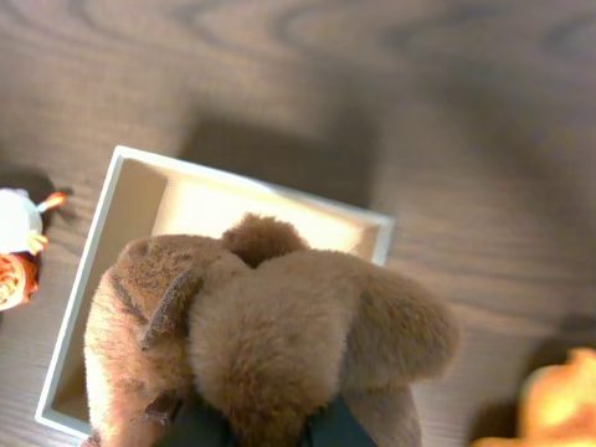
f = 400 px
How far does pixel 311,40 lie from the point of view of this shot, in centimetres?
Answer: 36.9
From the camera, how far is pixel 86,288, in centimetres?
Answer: 25.3
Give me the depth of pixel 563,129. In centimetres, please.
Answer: 36.3
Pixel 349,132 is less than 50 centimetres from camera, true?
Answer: Yes
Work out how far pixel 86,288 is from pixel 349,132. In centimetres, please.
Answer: 24.7
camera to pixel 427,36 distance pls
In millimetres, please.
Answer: 370
